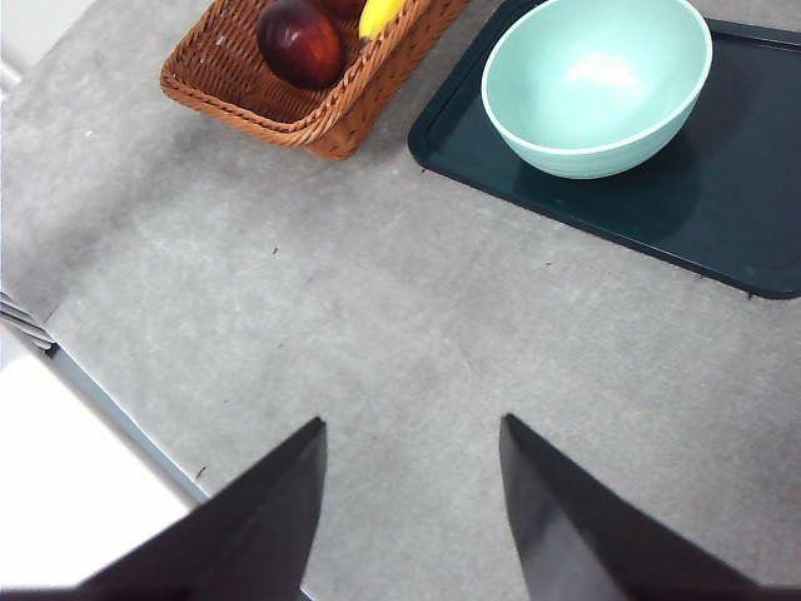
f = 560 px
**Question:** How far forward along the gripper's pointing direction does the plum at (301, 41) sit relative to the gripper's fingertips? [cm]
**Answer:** roughly 35.1 centimeters

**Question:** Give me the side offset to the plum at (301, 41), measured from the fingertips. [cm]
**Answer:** left 8.0 centimeters

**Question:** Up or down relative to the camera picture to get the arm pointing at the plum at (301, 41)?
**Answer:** up

